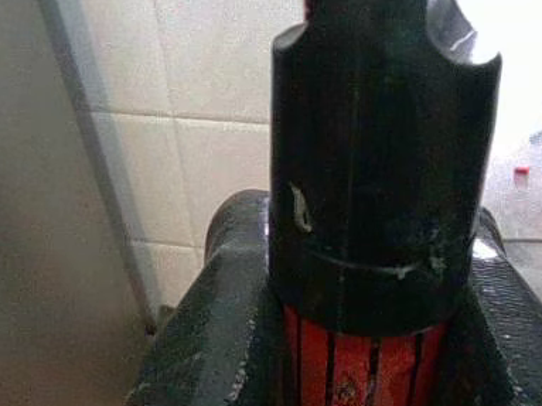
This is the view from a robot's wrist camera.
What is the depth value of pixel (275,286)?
0.068 metres

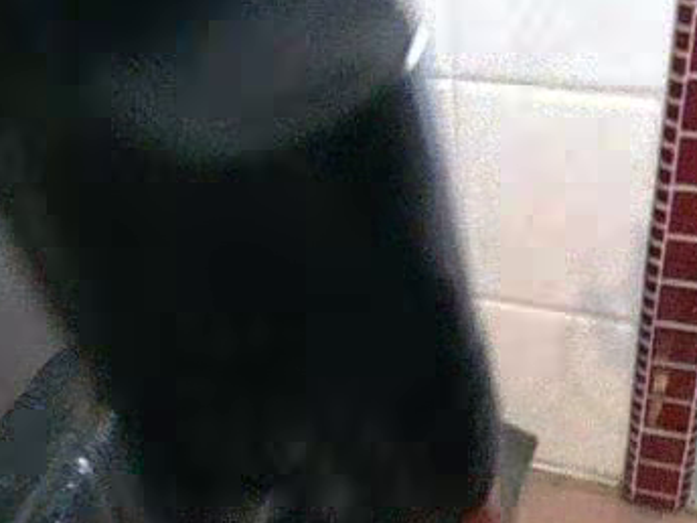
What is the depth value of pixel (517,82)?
0.685 metres

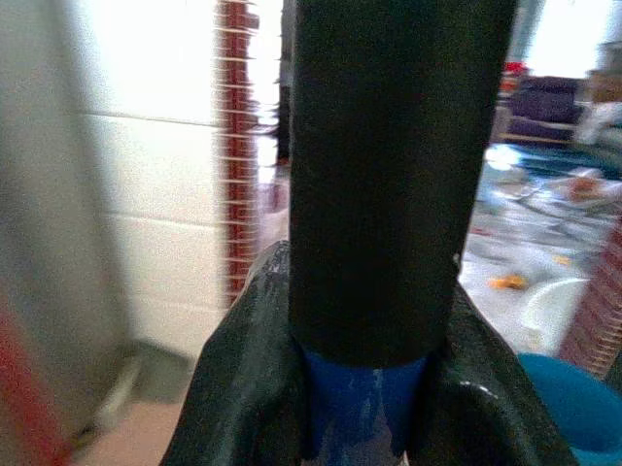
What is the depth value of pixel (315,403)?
0.063 metres

